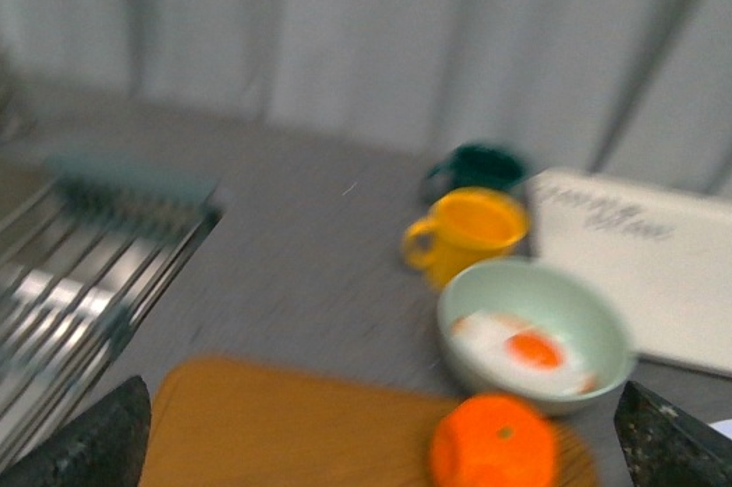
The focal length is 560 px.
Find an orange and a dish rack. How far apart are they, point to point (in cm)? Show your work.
Orange: at (493, 461), depth ≈ 30.2 cm
Dish rack: at (7, 300), depth ≈ 51.1 cm
Gap across the image ≈ 39.4 cm
Depth gap = 51.1 - 30.2 = 20.9 cm
Total distance = √(gap across the image² + depth gap²) = √(39.4² + 20.9²) = 44.6 cm
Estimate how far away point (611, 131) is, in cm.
62.0
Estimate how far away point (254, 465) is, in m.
0.351
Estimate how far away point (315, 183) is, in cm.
62.4
